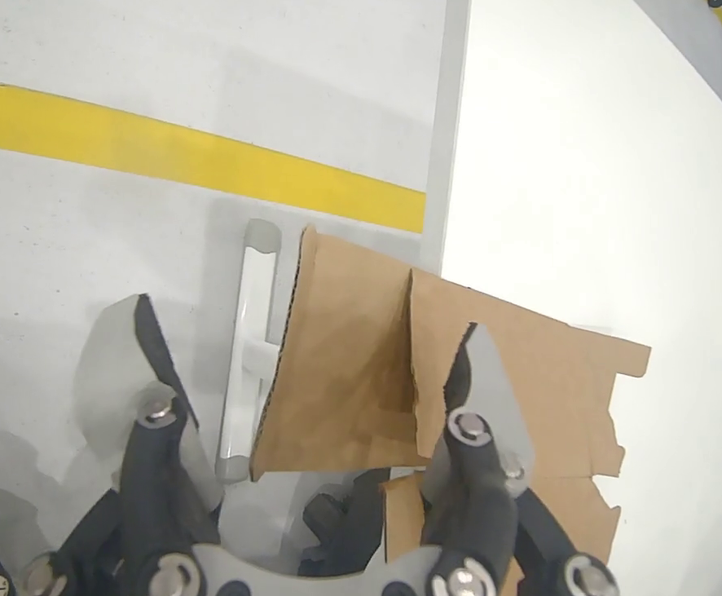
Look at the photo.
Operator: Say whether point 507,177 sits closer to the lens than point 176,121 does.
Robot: Yes
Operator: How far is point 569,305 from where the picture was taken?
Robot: Roughly 21.6 centimeters.
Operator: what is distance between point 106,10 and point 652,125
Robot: Somewhere around 78.5 centimeters.
